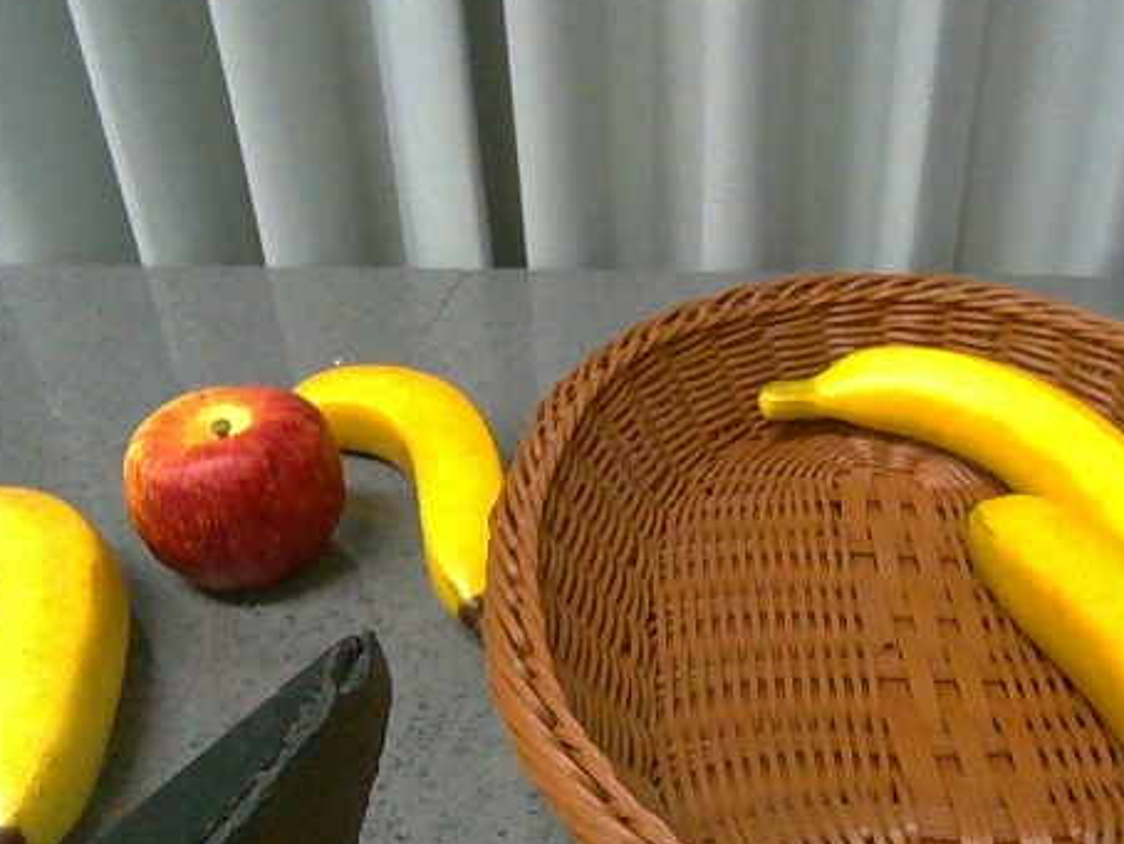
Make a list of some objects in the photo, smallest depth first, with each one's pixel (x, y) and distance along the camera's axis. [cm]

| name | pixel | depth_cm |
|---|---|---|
| red apple | [226, 486] | 32.8 |
| yellow banana | [417, 422] | 39.3 |

